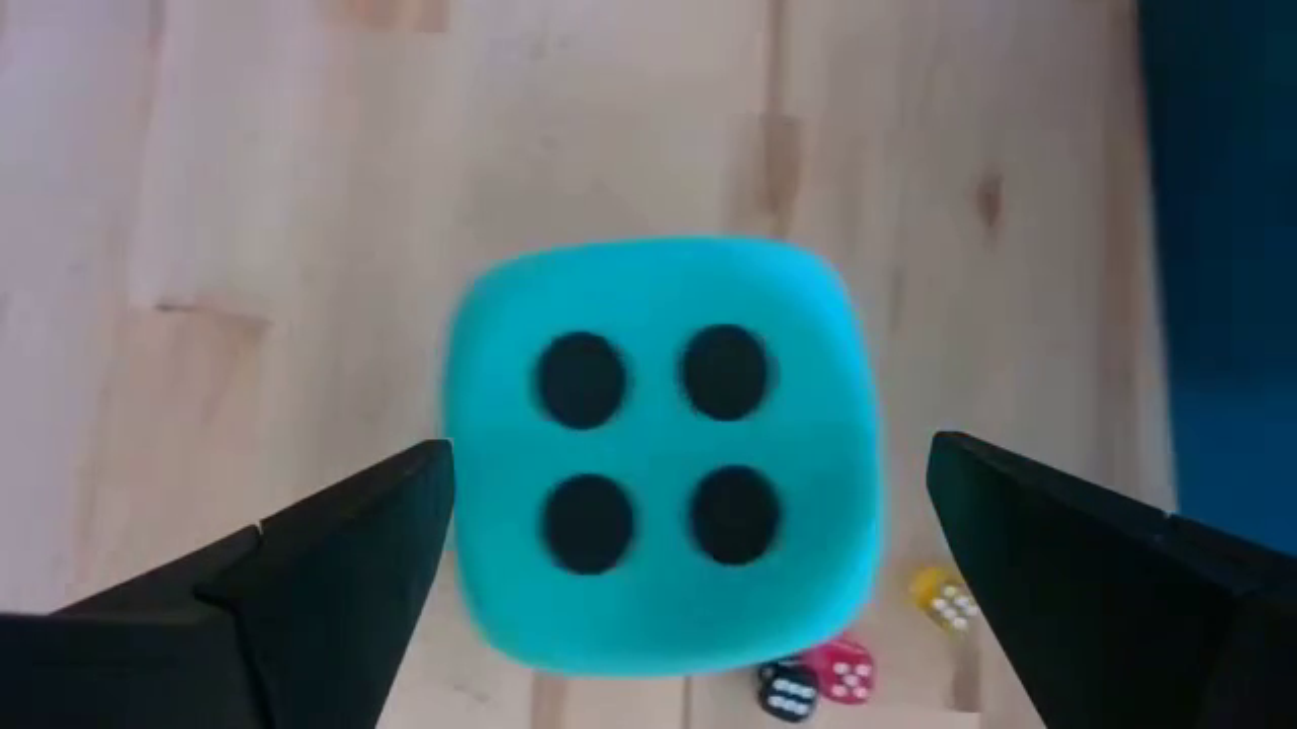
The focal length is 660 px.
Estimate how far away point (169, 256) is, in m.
0.20
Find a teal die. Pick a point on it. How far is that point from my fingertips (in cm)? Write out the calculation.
Where the fingertips would meet: pixel (710, 472), depth ~ 10.9 cm
Teal die: pixel (663, 408), depth ~ 11.6 cm
Ahead = object depth - fingertip depth = 11.6 - 10.9 = 0.7 cm
Right of the fingertips ~ -0.7 cm
Down from the fingertips ~ -1.0 cm
Distance = sqrt(ahead**2 + right**2 + down**2) = sqrt(0.7**2 + (-0.7)**2 + (-1.0)**2) = 1.4 cm
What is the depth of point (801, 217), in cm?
20.2
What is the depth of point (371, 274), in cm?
19.6
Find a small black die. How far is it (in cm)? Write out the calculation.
Pixel: (791, 685)
Opposite edges: (758, 691), (817, 691)
Size in pixels = 817 - 758 = 59 px
Actual size ~ 1.6 cm
Depth = focal length * actual size / size in pixels = 660 * 1.6 / 59 = 17.9 cm
